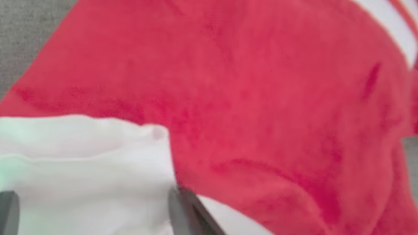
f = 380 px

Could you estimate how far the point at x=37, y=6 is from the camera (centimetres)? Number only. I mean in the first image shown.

13.3

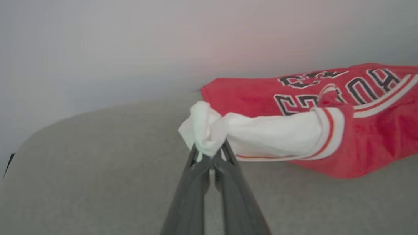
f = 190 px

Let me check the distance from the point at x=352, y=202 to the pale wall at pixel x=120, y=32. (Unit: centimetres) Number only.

38.8

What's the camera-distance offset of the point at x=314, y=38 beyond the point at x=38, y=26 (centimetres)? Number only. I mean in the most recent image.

7.2

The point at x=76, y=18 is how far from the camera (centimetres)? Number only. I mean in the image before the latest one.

12.3

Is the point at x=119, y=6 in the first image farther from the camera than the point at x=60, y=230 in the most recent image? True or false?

False

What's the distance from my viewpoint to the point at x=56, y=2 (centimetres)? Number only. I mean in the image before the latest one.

13.6

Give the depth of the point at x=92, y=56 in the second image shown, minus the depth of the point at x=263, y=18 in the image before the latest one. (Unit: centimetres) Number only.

21.1

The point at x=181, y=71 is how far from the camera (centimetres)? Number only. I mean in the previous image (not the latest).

12.0

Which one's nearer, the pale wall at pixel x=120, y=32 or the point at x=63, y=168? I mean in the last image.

point at x=63, y=168

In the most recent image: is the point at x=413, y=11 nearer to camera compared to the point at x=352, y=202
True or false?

False

